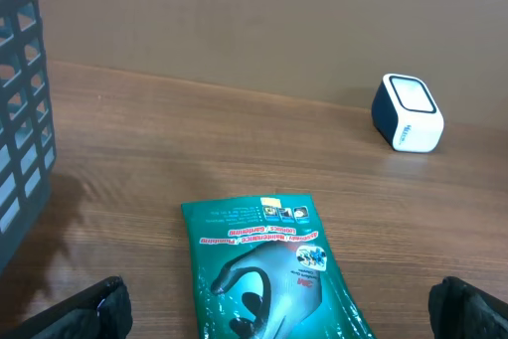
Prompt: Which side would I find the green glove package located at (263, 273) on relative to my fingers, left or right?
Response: Left

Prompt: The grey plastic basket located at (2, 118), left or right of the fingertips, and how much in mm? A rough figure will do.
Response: Left: 191 mm

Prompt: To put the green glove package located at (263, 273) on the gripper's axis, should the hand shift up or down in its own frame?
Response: Down

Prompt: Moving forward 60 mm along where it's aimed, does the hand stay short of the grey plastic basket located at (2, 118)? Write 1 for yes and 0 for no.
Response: 1

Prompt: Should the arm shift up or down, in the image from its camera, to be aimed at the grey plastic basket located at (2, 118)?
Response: Up

